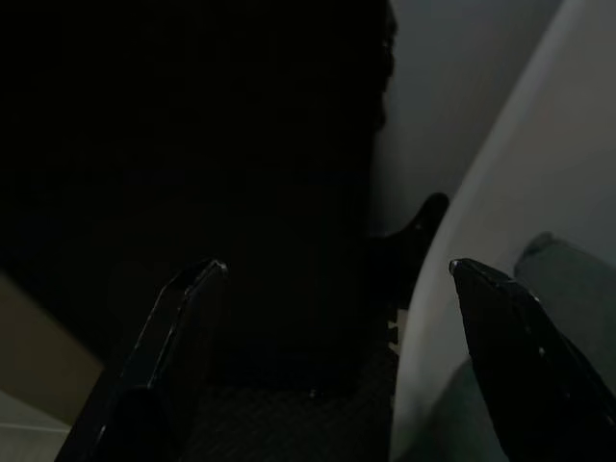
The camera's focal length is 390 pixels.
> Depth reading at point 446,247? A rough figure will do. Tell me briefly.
Roughly 412 millimeters.
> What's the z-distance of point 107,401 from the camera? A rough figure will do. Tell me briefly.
Roughly 63 millimeters from the viewpoint.
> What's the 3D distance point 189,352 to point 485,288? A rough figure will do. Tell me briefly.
It's about 68 millimeters.
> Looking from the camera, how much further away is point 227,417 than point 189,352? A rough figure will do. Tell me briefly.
It's 726 millimeters farther away.
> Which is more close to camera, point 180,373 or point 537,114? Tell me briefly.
Point 180,373 is closer to the camera.
